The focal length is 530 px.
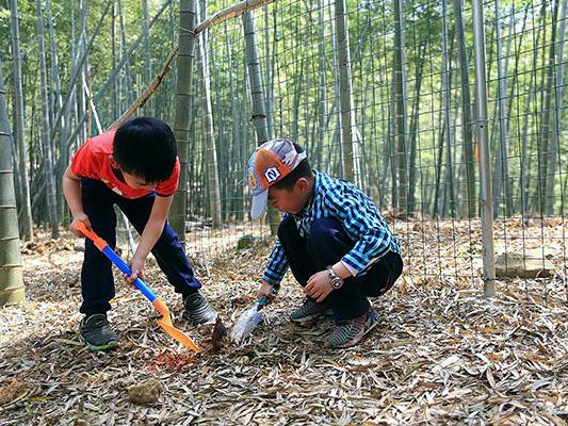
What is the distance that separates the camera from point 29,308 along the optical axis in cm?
262

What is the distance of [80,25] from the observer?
26.3ft

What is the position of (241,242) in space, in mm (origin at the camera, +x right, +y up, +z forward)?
(-349, -240, 4341)

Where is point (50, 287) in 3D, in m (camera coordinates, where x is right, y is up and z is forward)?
(-1.53, -0.49, 3.48)

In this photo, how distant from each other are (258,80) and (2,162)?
1680mm

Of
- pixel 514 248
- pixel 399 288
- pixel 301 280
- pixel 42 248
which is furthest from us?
pixel 42 248

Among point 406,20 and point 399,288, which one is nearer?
point 399,288

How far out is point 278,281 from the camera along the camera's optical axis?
2.02 m

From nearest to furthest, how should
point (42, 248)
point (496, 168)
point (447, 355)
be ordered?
point (447, 355), point (42, 248), point (496, 168)

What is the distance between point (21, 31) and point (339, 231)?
8.93 metres

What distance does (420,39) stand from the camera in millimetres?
7518

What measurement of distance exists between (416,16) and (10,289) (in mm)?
6615

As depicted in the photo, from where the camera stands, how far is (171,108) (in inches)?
296

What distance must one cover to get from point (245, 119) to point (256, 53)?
2.78m

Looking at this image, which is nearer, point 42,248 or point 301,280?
point 301,280

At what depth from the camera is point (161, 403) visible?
1556 millimetres

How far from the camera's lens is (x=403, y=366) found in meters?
1.60

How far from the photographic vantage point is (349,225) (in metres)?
1.78

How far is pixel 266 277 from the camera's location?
2.02 metres

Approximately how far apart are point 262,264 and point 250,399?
6.60ft

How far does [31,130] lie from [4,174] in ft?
30.0

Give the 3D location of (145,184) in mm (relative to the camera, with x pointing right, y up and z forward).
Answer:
(-454, 93, 1737)

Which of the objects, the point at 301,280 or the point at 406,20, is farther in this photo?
the point at 406,20
